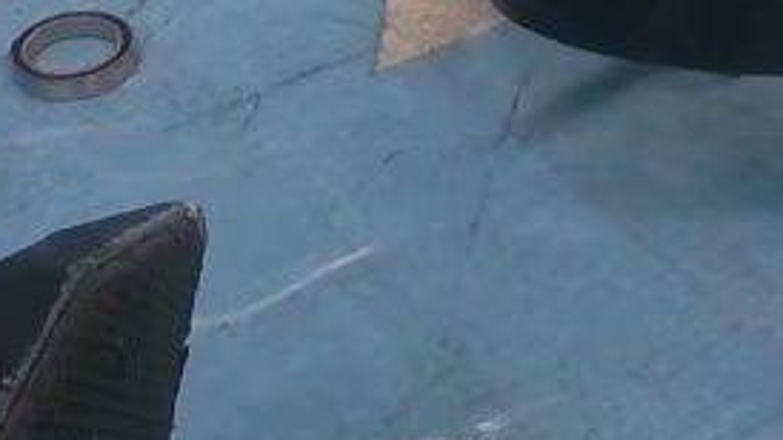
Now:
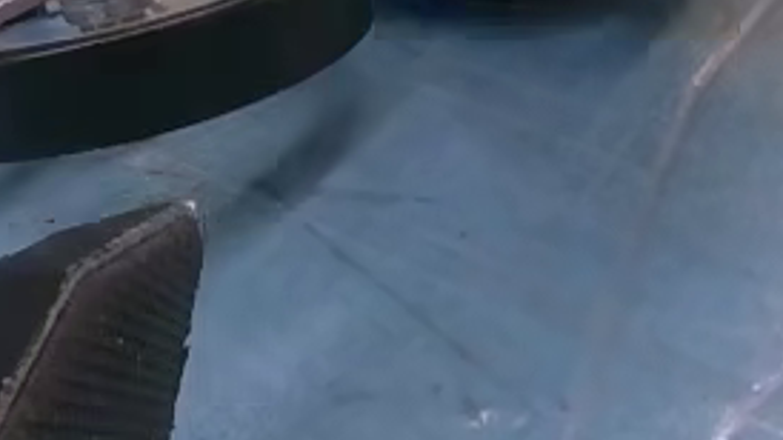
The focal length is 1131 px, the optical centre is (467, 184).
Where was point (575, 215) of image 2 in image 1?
out of view
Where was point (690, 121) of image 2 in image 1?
out of view
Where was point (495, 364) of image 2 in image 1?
out of view
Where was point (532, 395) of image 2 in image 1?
out of view
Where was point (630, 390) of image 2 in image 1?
out of view
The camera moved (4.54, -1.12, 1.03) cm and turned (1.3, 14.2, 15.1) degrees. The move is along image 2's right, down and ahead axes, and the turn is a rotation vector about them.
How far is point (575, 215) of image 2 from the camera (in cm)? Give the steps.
Match in image 1: out of view, so can't triangulate
Estimated depth ~ 17.4 cm
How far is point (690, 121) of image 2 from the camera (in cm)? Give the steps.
Match in image 1: out of view, so can't triangulate
Estimated depth ~ 19.2 cm
